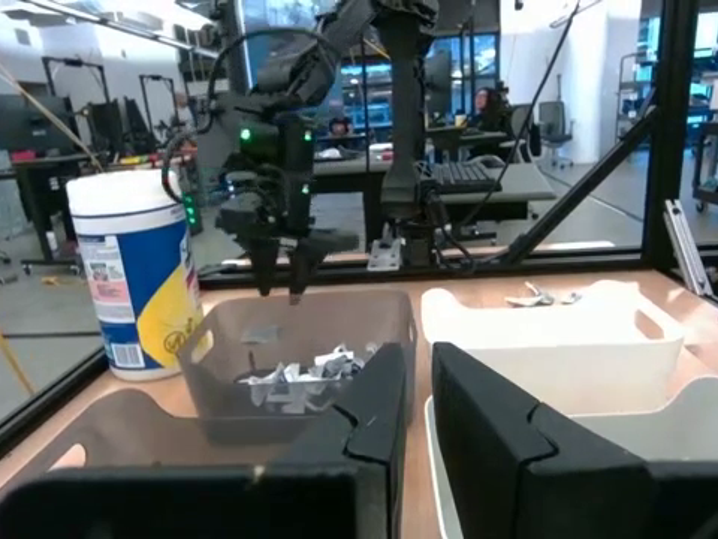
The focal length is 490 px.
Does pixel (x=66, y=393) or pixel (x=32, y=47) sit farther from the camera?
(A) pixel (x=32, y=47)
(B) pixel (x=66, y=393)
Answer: (A)
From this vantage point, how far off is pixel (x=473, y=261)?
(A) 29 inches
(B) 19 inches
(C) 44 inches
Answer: (A)
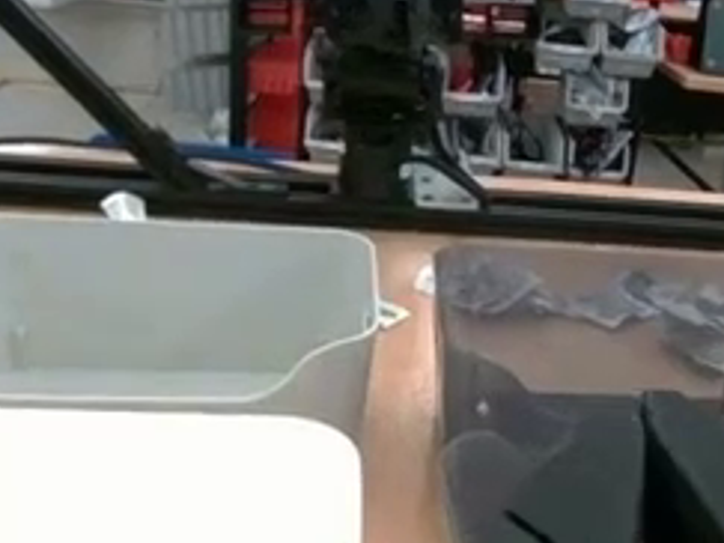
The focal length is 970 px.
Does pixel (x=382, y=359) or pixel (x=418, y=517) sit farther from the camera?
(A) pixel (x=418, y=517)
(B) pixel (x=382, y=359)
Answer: (B)
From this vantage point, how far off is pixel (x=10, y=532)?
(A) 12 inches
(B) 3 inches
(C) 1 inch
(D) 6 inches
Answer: (A)
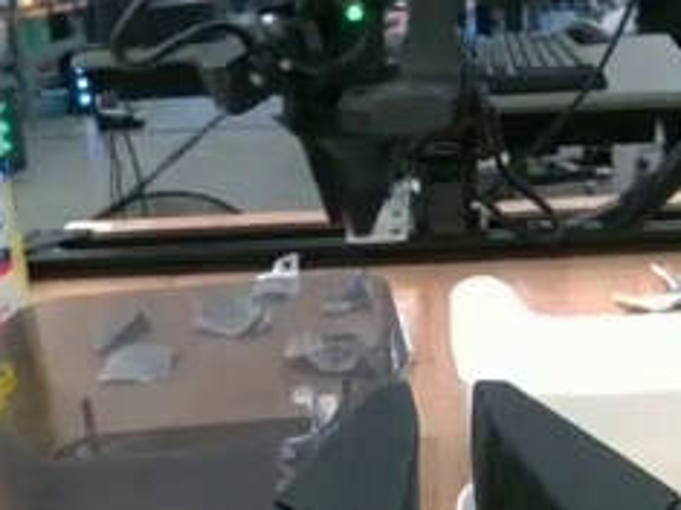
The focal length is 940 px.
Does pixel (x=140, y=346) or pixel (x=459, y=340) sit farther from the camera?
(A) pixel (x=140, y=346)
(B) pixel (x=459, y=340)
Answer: (A)
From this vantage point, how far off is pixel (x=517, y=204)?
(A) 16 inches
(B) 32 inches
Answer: (B)
